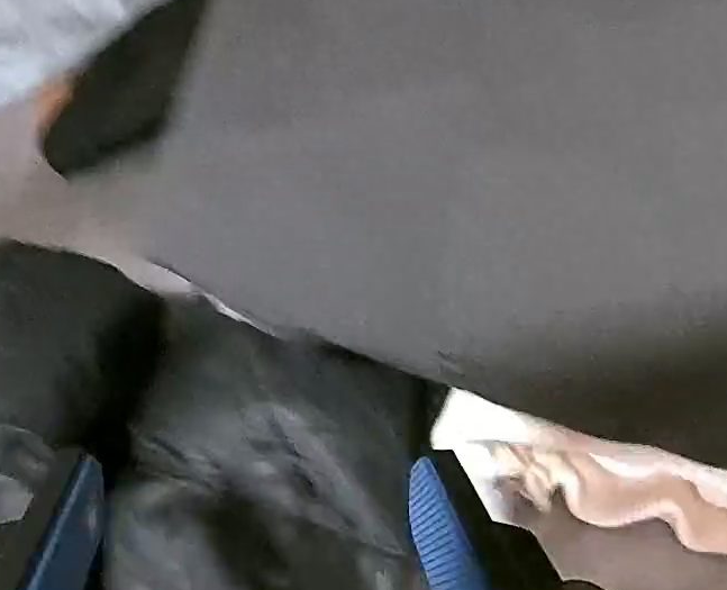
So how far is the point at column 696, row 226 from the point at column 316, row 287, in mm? Close to 68 mm.
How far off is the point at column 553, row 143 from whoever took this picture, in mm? 107 mm.
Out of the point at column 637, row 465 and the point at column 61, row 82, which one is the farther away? The farther one is the point at column 61, row 82.
